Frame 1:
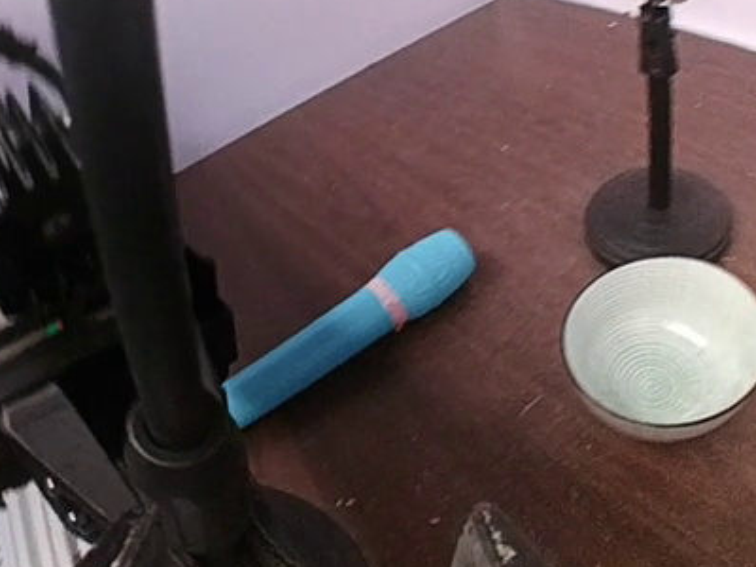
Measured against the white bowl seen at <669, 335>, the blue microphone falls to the left in the image.
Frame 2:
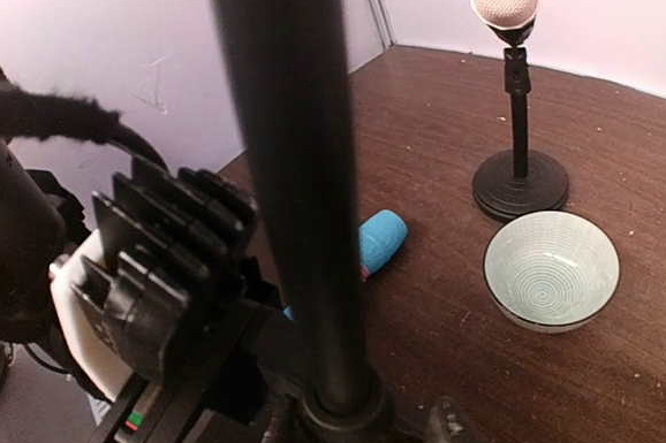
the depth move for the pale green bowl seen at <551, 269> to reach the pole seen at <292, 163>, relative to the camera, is closer
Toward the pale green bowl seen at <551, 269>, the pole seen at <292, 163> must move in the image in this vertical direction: down.
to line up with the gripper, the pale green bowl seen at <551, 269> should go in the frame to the left.
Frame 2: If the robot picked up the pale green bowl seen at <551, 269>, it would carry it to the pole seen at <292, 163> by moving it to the left in the frame.
